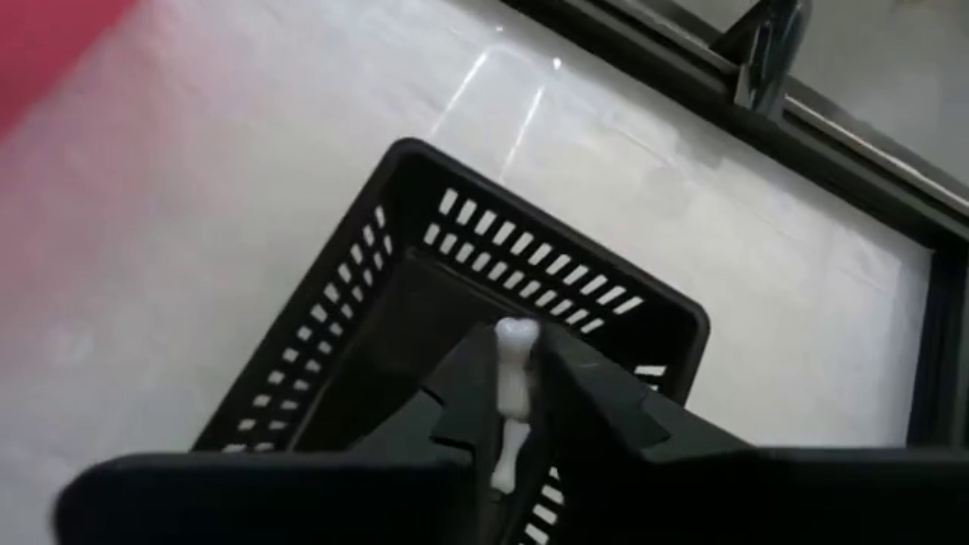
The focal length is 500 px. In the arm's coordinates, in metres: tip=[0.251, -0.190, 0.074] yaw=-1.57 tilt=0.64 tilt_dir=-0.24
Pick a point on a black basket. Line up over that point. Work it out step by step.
Black basket: at (454, 303)
Spot straight below the gripper: (472, 374)
Offset right in the image: about -0.008 m
Offset up in the image: about 0.026 m
Image right, in the arm's axes = (cos(yaw), sin(yaw)) = (cos(-1.57), sin(-1.57)) = (0.001, -1.000)
Image up, in the arm's axes = (-sin(yaw), cos(yaw)) = (1.000, 0.001)
Move = offset right * image right + offset up * image up = -0.008 * (0.001, -1.000) + 0.026 * (1.000, 0.001) = (0.026, 0.008) m
Goal = tip + move = (0.251, -0.190) + (0.026, 0.008) = (0.277, -0.182) m
Distance to move = sqrt(0.026^2 + 0.008^2) = 0.027 m
Lined up before the move (within 0.02 m)? 0.027 >= 0.02, so no
